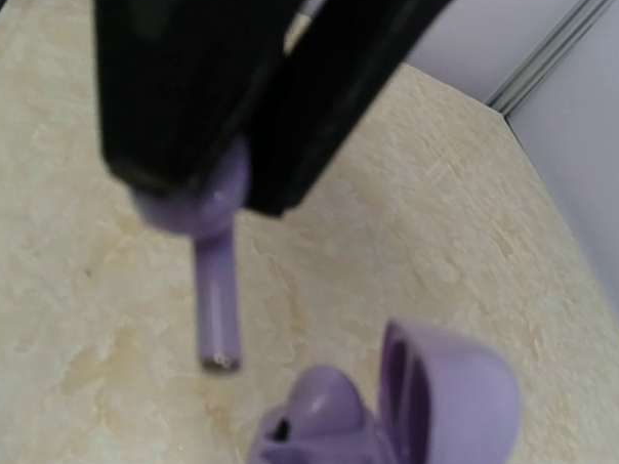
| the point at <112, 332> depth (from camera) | 25.4 cm |
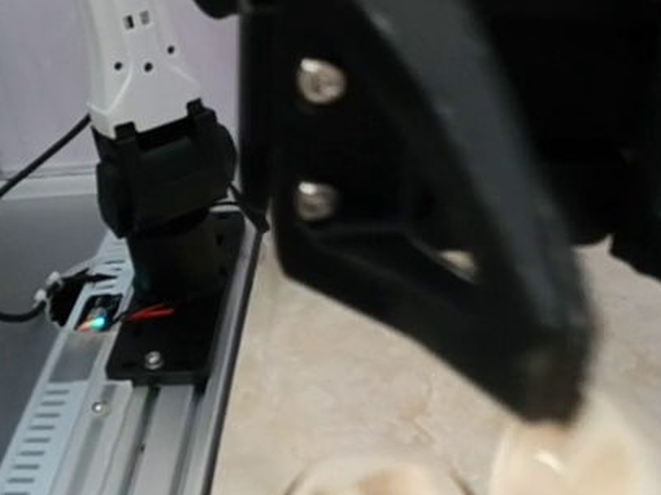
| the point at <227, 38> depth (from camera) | 73.5 cm |
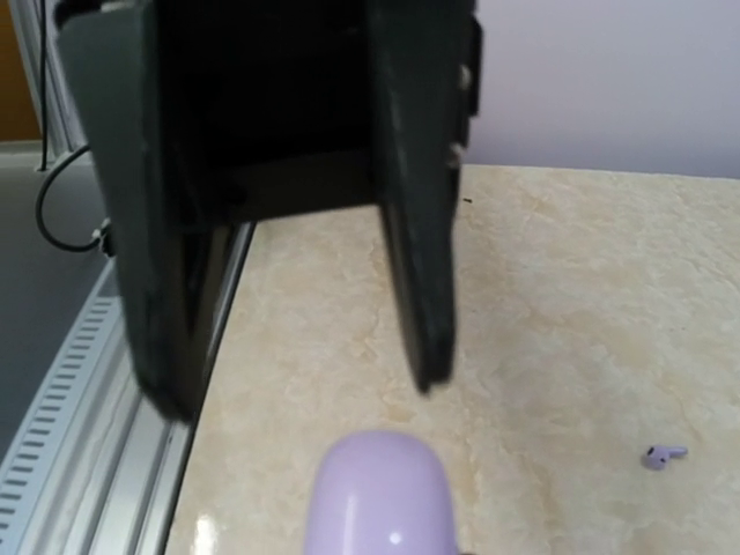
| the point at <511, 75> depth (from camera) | 69.1 cm |
